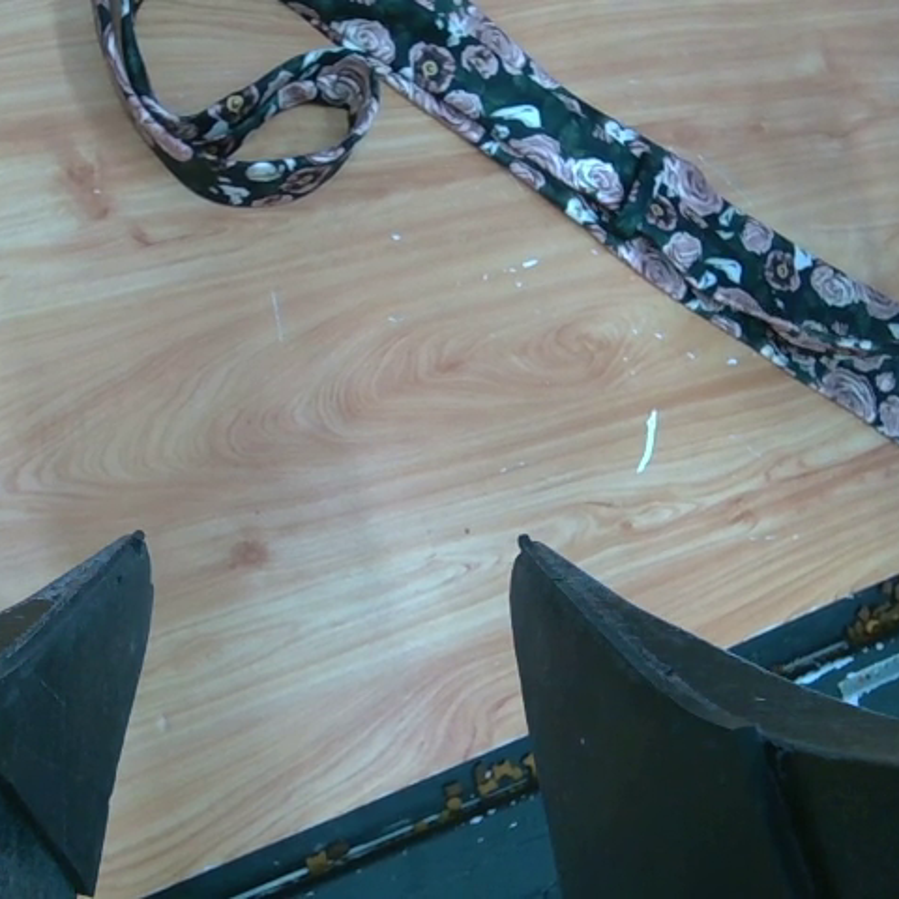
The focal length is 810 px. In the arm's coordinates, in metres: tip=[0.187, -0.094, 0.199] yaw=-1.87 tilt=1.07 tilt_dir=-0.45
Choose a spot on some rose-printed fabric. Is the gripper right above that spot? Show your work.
Rose-printed fabric: pixel (840, 336)
Where the gripper would land: (203, 570)
Gap right in the image ≈ 0.343 m
Gap up in the image ≈ 0.134 m
Image right, in the arm's axes = (cos(yaw), sin(yaw)) = (cos(-1.87), sin(-1.87)) = (-0.295, -0.956)
Image up, in the arm's axes = (-sin(yaw), cos(yaw)) = (0.956, -0.295)
Move = gap right × image right + gap up × image up = 0.343 × (-0.295, -0.956) + 0.134 × (0.956, -0.295) = (0.027, -0.367) m
Goal = tip + move = (0.187, -0.094) + (0.027, -0.367) = (0.214, -0.461) m
Length of the move = √(0.027² + (-0.367)²) = 0.368 m
Lined up (within 0.02 m)? 0.368 ≥ 0.02, so no
